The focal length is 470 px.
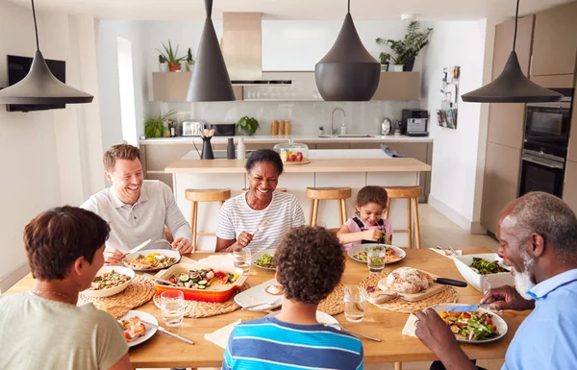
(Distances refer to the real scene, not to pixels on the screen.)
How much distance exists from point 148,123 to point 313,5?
144 inches

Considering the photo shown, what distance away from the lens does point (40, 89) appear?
1.95m

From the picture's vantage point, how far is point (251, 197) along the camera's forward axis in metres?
2.77

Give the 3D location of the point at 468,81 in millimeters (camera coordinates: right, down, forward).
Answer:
(2160, -1244, 5586)

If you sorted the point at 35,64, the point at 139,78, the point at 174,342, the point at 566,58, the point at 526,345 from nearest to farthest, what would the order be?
the point at 526,345 → the point at 174,342 → the point at 35,64 → the point at 566,58 → the point at 139,78

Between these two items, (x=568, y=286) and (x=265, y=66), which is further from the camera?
(x=265, y=66)

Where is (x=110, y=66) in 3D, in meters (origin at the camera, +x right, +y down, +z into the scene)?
(-2.13, -1.42, 5.58)

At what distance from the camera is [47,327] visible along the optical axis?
48.1 inches

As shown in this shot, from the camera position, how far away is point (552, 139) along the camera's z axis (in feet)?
13.8

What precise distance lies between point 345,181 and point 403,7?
177cm

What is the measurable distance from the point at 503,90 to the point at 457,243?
10.3ft

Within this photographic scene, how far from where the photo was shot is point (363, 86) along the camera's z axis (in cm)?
224

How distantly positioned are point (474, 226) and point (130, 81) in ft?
16.1

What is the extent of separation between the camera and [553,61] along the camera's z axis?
4.21 meters

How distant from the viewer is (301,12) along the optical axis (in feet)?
15.9

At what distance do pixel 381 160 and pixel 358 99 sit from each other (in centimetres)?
249

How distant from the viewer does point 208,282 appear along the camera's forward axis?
77.3 inches

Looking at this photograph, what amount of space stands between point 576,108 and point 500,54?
1357 millimetres

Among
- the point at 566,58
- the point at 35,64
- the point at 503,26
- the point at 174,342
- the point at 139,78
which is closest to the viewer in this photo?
the point at 174,342

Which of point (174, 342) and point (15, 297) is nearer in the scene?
point (15, 297)

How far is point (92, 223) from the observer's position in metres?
1.36

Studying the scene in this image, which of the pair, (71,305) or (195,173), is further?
(195,173)

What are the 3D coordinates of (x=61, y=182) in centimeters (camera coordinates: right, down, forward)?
(-241, -3, 493)
